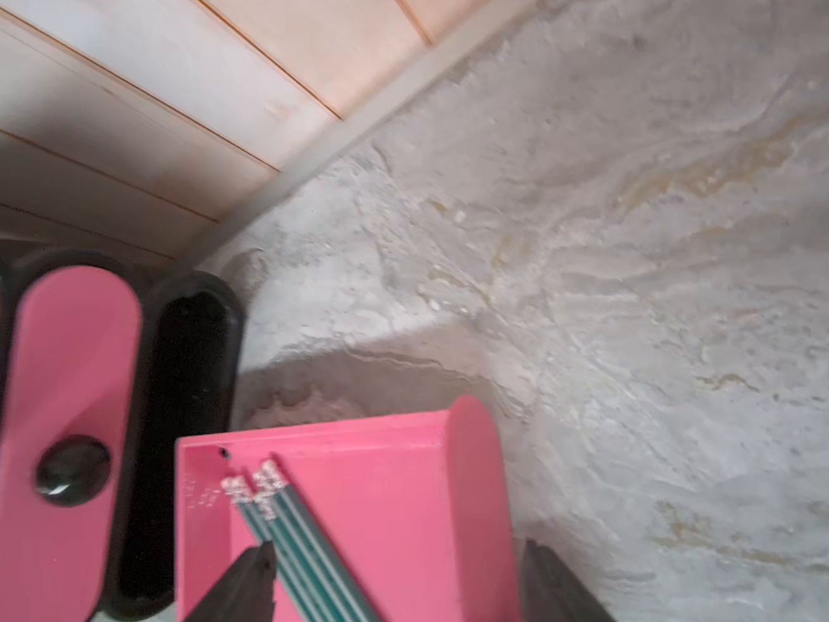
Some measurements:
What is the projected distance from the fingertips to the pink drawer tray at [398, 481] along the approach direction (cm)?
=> 9.2 centimeters
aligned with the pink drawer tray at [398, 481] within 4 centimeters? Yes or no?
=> No
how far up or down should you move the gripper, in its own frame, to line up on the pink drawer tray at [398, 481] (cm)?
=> 6.8 centimeters down
